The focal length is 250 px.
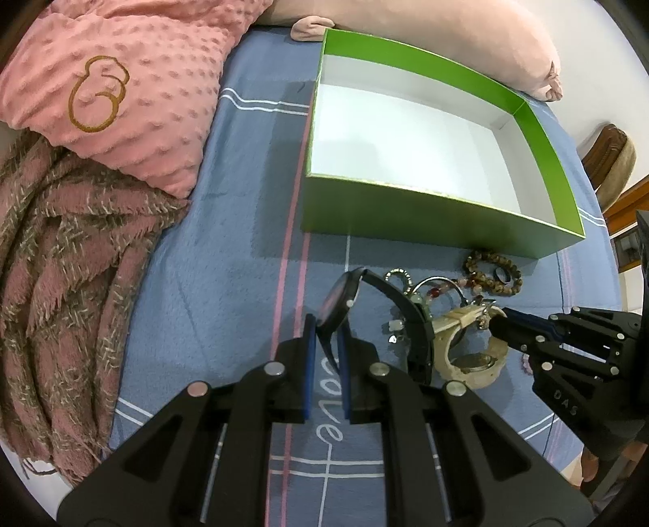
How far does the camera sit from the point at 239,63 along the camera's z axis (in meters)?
0.23

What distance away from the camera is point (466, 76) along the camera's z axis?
198mm

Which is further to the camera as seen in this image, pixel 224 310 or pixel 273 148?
pixel 273 148

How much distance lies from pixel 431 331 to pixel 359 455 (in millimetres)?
114

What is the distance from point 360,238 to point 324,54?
0.680 feet

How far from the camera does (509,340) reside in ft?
0.43

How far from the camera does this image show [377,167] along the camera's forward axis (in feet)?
0.69

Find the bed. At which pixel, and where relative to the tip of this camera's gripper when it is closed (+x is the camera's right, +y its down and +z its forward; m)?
[227, 243], offset (-0.071, -0.047, 0.045)

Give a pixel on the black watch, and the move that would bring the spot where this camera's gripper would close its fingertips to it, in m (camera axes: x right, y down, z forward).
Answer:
(338, 302), offset (0.006, -0.017, -0.027)

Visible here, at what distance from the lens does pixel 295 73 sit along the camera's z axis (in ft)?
0.80

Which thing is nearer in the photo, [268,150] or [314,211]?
[314,211]

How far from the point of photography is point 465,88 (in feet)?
0.70

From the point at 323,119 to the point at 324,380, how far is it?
228mm

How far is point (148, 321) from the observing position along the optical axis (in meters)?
0.15

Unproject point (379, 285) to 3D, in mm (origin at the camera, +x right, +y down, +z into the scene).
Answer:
(27, 13, 122)

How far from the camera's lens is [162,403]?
0.439ft

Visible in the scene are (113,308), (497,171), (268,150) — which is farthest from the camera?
(497,171)

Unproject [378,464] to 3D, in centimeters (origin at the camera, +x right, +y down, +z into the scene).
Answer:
(4.1, 15.7, 14.0)

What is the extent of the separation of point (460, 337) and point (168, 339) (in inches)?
8.82
